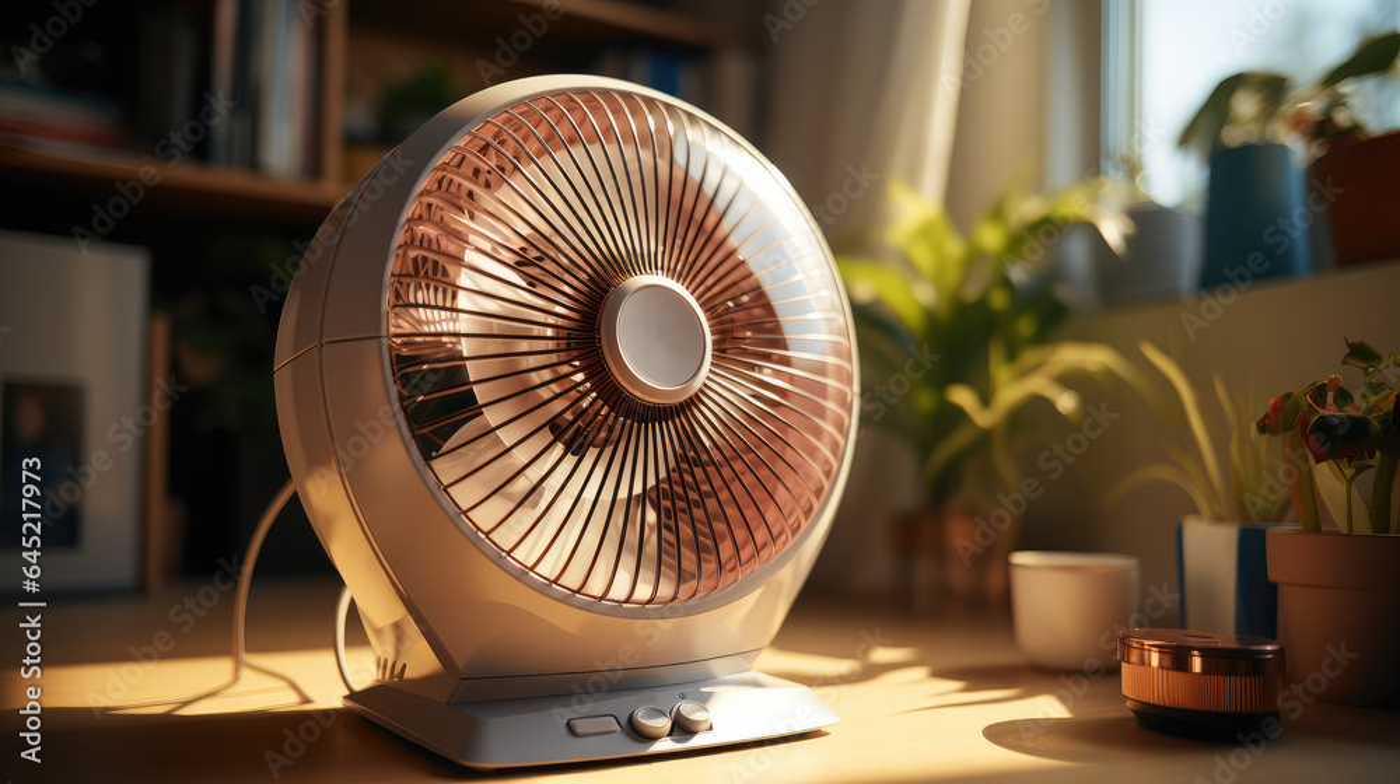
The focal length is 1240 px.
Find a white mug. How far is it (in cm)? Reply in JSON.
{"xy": [1071, 606], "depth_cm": 74.4}
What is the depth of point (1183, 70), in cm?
114.0
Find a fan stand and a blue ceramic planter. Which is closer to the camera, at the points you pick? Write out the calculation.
Fan stand: at (597, 721), depth ~ 55.2 cm
Blue ceramic planter: at (1255, 216), depth ~ 97.4 cm
Depths: 55.2 < 97.4
Closer to the camera: fan stand
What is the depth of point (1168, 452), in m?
0.98
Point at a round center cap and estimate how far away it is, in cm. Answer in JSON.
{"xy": [655, 339], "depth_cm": 56.9}
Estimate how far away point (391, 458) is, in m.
0.53
